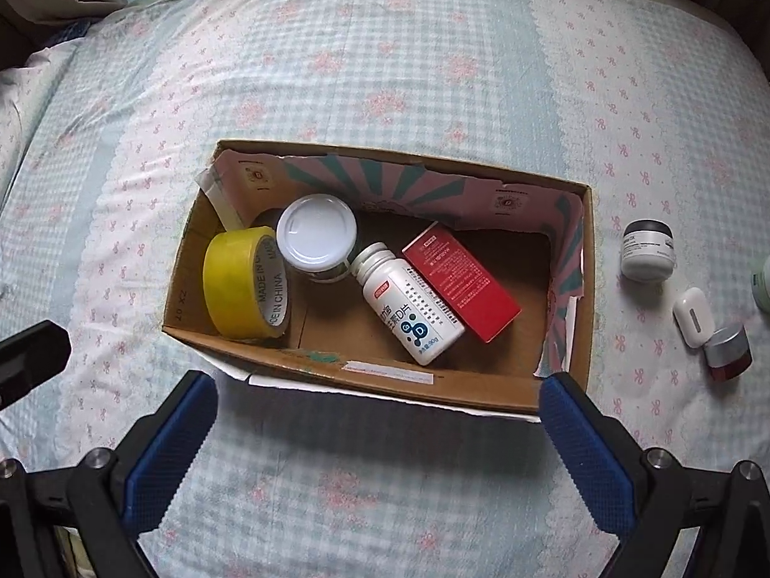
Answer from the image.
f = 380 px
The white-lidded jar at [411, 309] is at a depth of 297 mm.
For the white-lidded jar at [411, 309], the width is 47 mm.
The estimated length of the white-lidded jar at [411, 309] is 106 mm.
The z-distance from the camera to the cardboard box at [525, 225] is 326 mm.
